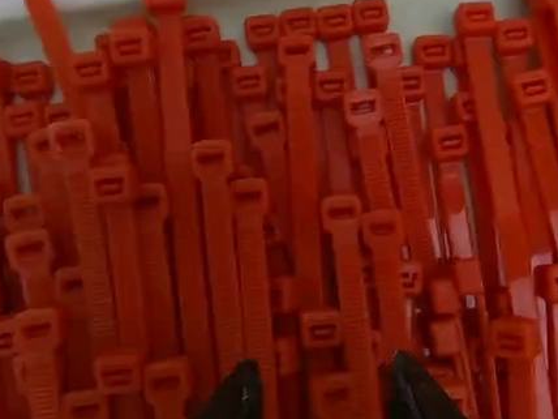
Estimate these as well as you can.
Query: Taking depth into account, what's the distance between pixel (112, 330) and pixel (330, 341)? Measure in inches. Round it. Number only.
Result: 2
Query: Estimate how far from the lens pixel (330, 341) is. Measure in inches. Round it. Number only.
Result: 4
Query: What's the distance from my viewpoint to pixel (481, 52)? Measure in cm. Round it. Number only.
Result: 12
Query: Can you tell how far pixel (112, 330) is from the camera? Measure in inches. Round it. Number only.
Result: 4
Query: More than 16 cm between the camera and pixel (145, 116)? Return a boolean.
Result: false
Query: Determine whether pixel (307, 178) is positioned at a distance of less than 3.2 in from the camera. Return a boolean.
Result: false
